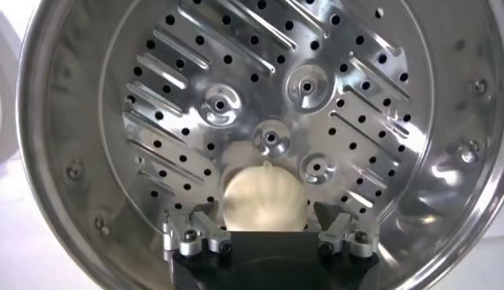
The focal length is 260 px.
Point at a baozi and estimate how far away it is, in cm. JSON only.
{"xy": [264, 197], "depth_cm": 23.3}
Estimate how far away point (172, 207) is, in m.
0.247
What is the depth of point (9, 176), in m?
0.386
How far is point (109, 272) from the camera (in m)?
0.182
